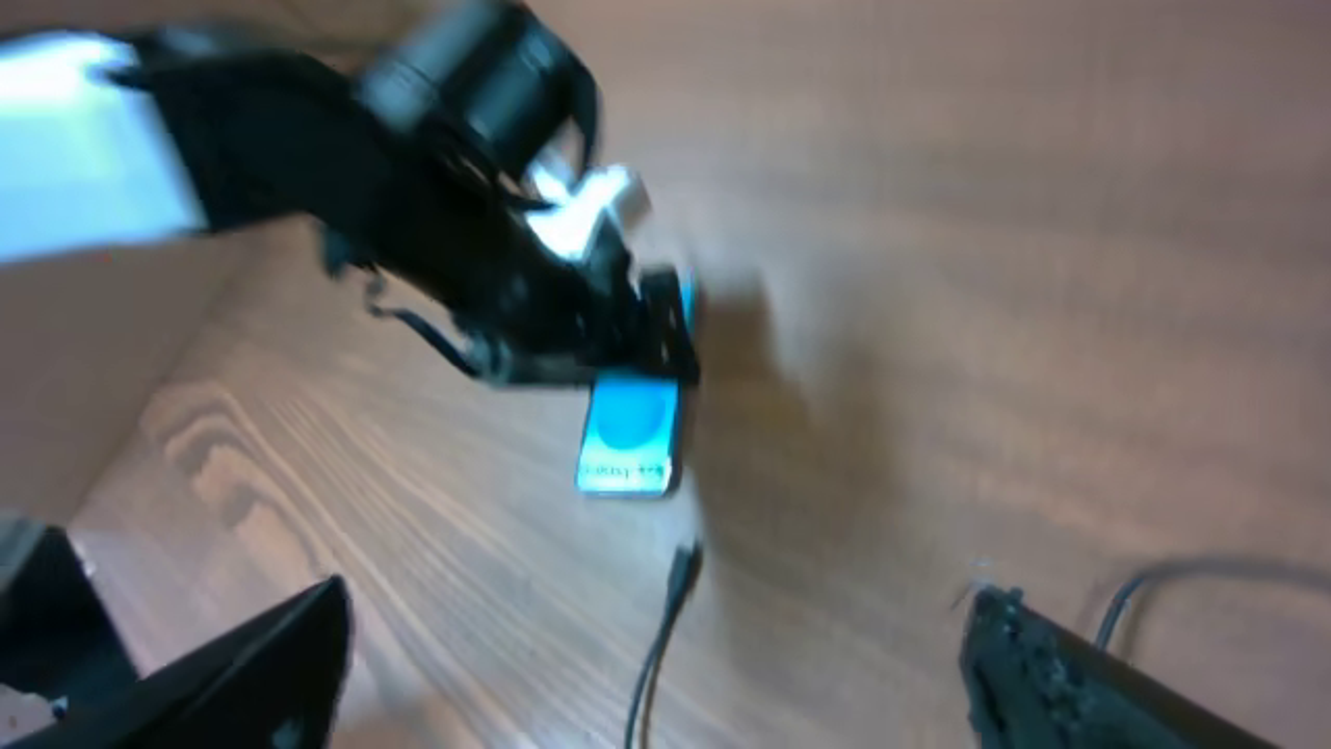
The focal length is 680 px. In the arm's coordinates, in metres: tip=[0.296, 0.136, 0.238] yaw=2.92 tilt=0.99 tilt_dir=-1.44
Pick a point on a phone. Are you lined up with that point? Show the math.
Phone: pixel (631, 467)
Where the gripper would land if lowered vertically: (931, 684)
Offset right in the picture ≈ -0.147 m
Offset up in the picture ≈ 0.119 m
Picture right, in the arm's axes = (cos(yaw), sin(yaw)) = (cos(2.92), sin(2.92)) = (-0.976, 0.220)
Picture up, in the arm's axes = (-sin(yaw), cos(yaw)) = (-0.220, -0.976)
Move = offset right * picture right + offset up * picture up = -0.147 * (-0.976, 0.220) + 0.119 * (-0.220, -0.976) = (0.117, -0.148) m
Goal = tip + move = (0.296, 0.136) + (0.117, -0.148) = (0.413, -0.012) m
Distance to move = sqrt(0.117^2 + (-0.148)^2) = 0.189 m
Lined up (within 0.02 m)? 0.189 >= 0.02, so no
